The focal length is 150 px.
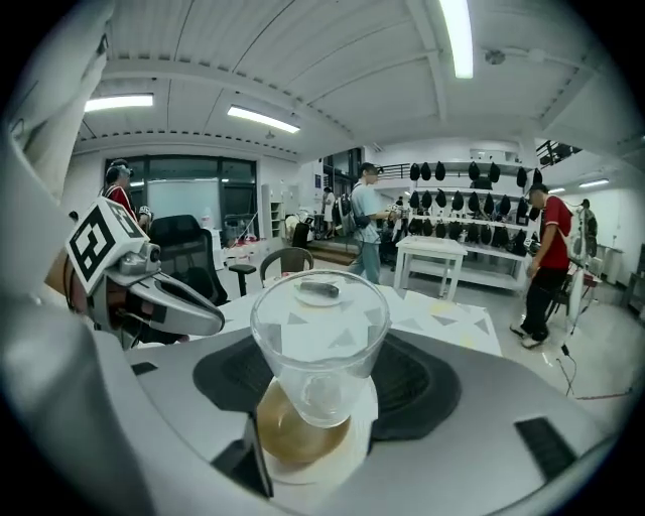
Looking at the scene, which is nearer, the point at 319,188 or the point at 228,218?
the point at 228,218

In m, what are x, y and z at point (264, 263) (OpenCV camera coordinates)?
(-0.608, 0.112, 1.480)

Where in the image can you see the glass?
(319, 338)

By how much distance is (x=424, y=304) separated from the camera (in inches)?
15.90

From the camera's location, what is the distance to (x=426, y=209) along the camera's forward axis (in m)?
1.954

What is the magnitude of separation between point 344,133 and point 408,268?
9.628ft

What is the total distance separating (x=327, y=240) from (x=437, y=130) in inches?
141.19

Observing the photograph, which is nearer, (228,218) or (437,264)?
(437,264)

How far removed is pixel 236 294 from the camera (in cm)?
195.4

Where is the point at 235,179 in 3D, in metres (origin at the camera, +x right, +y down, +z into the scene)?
(-2.244, -1.826, 3.303)

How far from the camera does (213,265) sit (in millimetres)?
962

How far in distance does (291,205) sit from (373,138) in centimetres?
251.9

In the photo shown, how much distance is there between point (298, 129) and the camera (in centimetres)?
215.8

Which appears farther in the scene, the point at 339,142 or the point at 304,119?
the point at 339,142

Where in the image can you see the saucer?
(293, 444)

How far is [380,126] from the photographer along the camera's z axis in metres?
2.495

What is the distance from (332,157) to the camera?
5.003 m

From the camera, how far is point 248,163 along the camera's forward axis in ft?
11.384

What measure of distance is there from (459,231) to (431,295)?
976 mm
